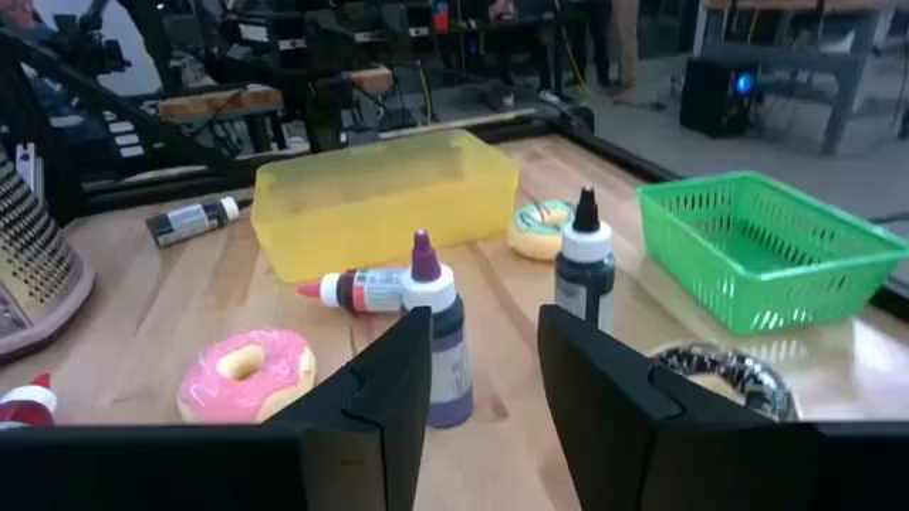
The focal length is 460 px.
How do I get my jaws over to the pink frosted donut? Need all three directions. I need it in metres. Left 0.142 m, then down 0.117 m, then forward 0.129 m
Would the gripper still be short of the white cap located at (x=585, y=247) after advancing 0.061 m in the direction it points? Yep
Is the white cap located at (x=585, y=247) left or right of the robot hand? Right
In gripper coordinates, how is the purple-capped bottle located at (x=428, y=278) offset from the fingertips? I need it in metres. Left 0.023 m, then down 0.038 m, then forward 0.115 m
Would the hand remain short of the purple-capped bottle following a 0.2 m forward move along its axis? Nope
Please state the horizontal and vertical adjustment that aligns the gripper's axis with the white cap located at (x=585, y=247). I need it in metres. Right 0.063 m, then down 0.032 m
